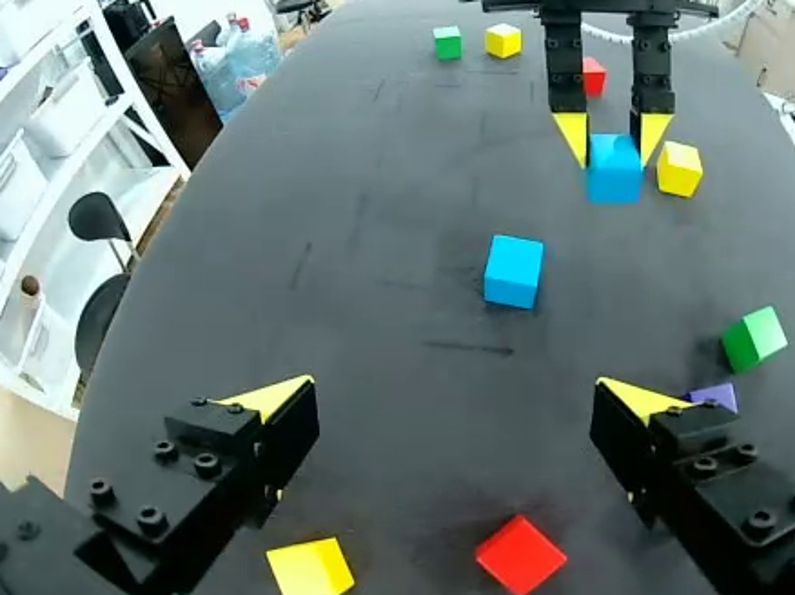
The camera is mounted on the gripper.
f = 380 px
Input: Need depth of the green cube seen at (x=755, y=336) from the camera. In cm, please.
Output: Roughly 17.2 cm from the viewpoint.
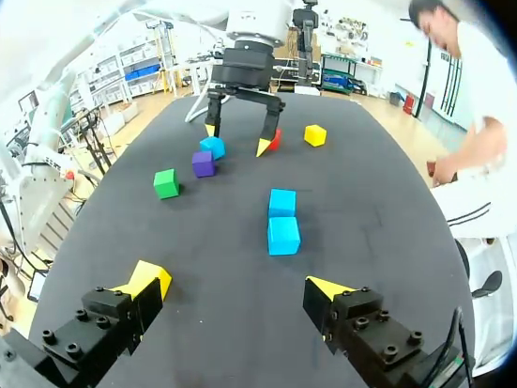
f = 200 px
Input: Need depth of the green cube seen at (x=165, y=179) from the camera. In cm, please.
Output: Roughly 26.5 cm from the viewpoint.
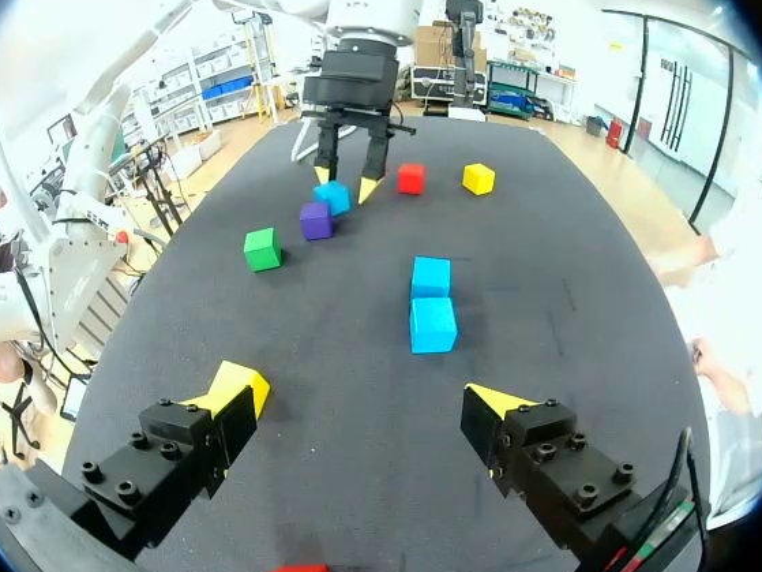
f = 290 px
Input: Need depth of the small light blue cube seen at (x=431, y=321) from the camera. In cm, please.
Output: Roughly 19.6 cm from the viewpoint.
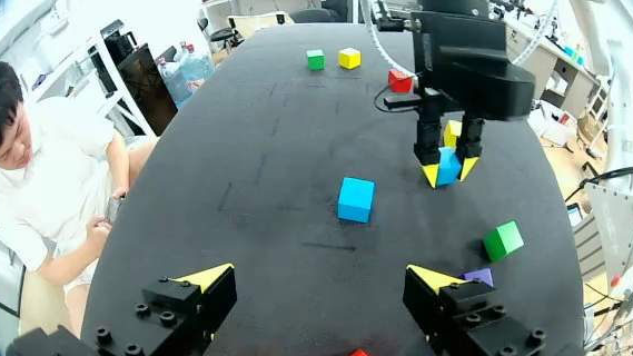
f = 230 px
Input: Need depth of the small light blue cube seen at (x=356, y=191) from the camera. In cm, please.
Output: Roughly 21.8 cm from the viewpoint.
